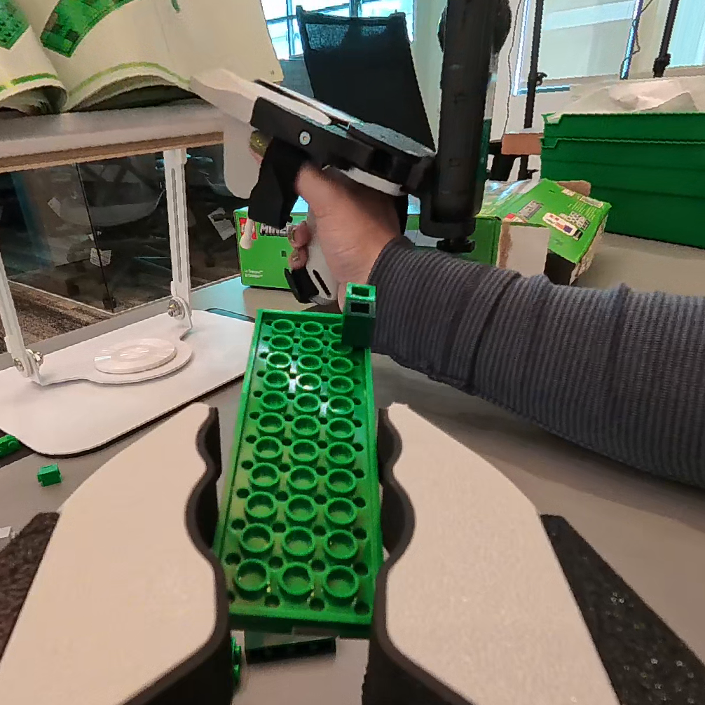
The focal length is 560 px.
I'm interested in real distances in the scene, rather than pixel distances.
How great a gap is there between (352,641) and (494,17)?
301 millimetres

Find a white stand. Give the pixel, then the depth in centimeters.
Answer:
(99,389), 38.4 centimeters

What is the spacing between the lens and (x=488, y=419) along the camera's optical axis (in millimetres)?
344

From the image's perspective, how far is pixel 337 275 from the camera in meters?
0.376

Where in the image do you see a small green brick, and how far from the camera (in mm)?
(358,313), 155 mm

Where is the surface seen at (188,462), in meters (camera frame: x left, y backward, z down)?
(0.031, -0.101, 0.021)

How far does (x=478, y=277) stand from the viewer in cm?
33.2

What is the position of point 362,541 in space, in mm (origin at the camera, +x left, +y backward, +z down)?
(-1, -106, 38)

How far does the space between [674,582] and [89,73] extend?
1.231 feet

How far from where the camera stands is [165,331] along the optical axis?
0.481m

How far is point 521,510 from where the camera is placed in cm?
9.4

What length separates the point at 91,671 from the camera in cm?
5.9

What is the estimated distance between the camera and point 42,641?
0.062m

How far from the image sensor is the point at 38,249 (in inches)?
143.39

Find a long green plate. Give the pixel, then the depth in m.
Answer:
(300, 476), 0.117 m

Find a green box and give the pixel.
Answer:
(537, 222)
